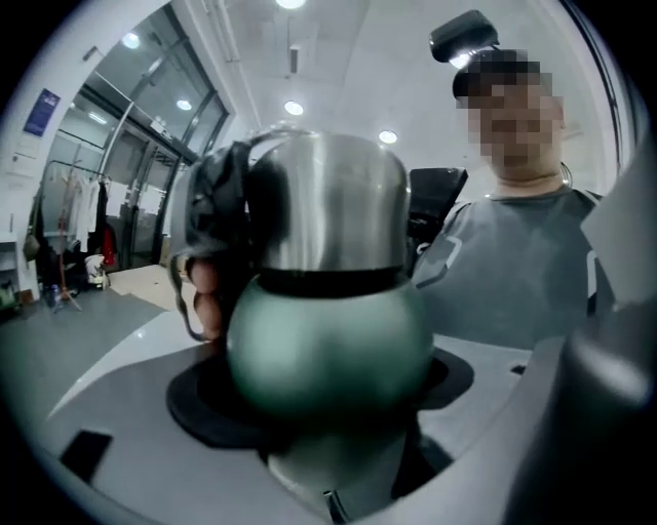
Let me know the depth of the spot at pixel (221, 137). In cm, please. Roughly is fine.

316 cm

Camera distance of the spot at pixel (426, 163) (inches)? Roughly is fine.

158 in

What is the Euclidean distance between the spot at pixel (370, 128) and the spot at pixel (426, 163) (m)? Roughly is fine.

2.11 m

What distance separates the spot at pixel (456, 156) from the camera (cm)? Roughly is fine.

327 cm

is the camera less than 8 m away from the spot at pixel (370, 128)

yes

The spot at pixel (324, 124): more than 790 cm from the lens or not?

no

